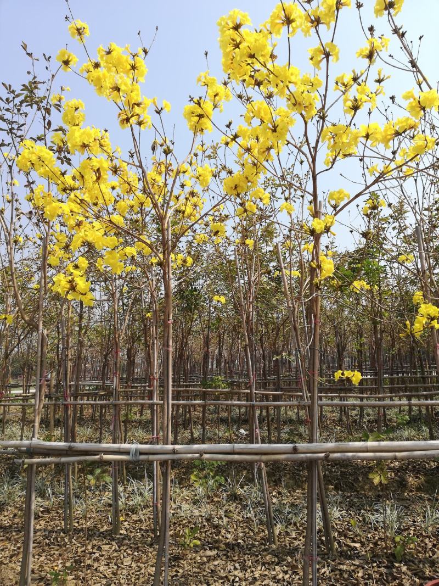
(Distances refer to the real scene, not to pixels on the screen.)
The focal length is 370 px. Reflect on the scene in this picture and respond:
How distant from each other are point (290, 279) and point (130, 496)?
9.48 ft

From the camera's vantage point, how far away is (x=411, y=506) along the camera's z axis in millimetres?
3568

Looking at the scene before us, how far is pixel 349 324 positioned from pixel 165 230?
8316 mm

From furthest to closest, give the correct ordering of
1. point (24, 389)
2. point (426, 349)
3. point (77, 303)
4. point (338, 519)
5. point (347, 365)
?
point (347, 365) → point (24, 389) → point (426, 349) → point (77, 303) → point (338, 519)

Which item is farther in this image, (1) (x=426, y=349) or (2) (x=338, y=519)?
(1) (x=426, y=349)

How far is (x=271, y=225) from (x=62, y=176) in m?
3.08

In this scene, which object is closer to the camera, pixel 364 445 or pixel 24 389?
pixel 364 445

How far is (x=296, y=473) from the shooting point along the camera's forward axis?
14.4 ft

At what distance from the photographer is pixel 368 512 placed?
350cm

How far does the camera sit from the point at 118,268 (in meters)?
2.13

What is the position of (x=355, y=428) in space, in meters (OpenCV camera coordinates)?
(2.39, 2.39, 6.49)

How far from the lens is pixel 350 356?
61.8ft

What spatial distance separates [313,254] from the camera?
84.4 inches

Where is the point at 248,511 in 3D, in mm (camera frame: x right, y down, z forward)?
(286, 2121, 3590)

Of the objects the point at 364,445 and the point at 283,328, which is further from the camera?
the point at 283,328

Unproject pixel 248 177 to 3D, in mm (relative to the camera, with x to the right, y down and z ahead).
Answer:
(169, -662, 2119)

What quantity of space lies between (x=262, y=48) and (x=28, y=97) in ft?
6.08

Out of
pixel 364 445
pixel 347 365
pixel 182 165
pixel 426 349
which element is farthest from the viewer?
pixel 347 365

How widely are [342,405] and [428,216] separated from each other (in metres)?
2.14

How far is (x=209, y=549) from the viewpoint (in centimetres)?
298

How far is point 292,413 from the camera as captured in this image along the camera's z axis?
26.5 ft

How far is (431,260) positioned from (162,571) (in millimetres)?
5035

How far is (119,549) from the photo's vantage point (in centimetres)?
301
